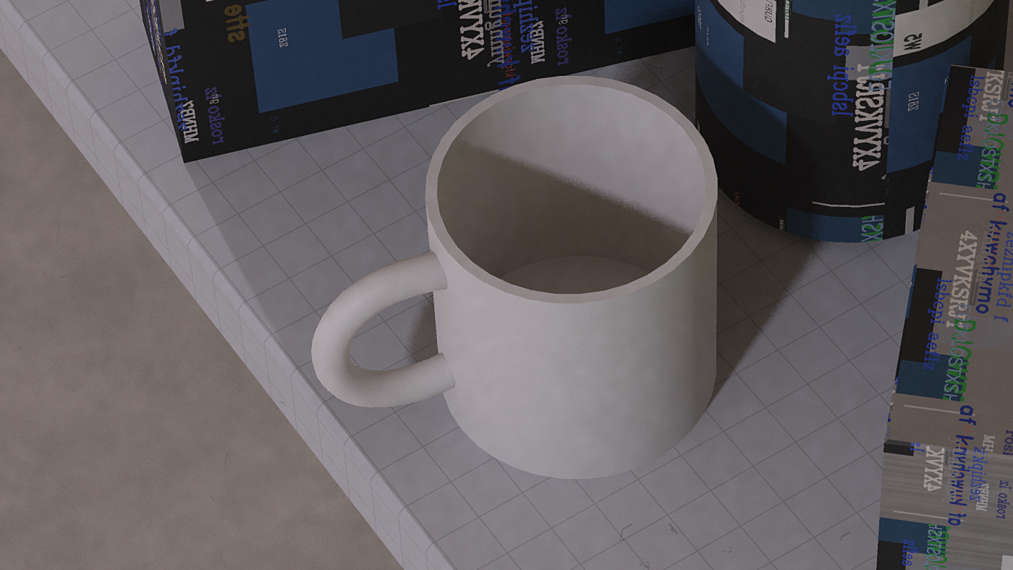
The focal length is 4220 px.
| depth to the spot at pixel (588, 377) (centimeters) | 109.4 |
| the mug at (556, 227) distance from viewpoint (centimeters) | 116.0 |
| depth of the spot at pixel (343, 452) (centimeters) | 114.6 |
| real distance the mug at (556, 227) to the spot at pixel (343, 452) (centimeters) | 8.5 |
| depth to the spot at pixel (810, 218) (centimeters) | 116.2 |
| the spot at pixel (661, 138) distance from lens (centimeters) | 111.5 |
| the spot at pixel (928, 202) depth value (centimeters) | 108.1 |
